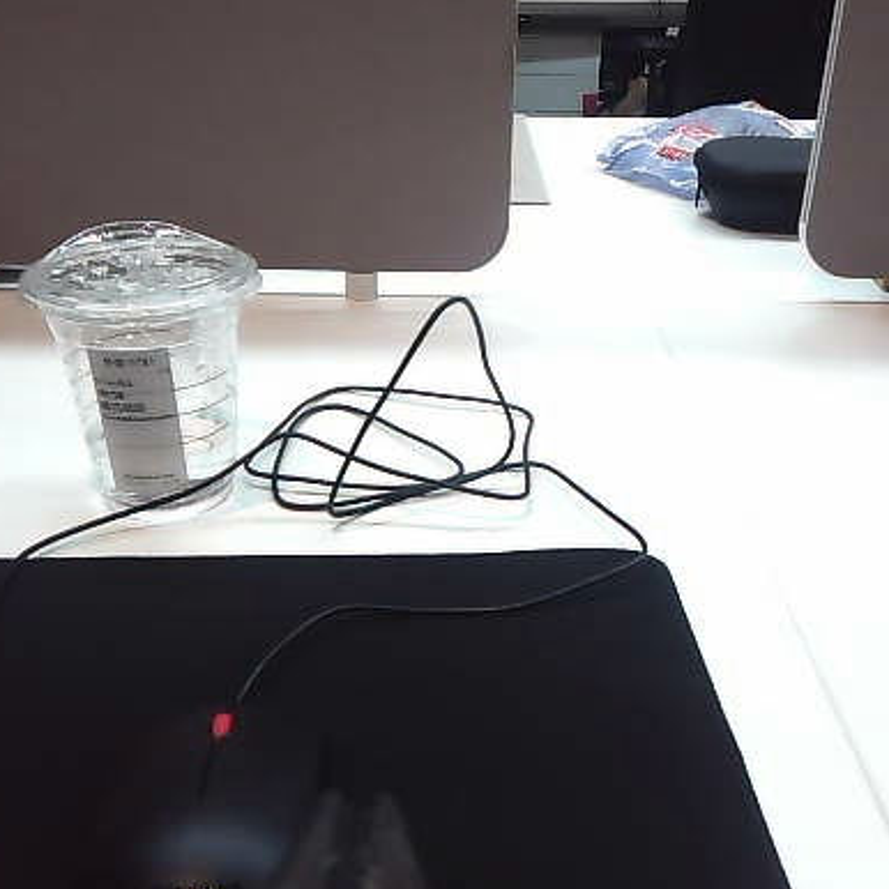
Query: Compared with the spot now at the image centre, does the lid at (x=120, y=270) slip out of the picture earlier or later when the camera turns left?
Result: Later
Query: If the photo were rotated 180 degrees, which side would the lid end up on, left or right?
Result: Right
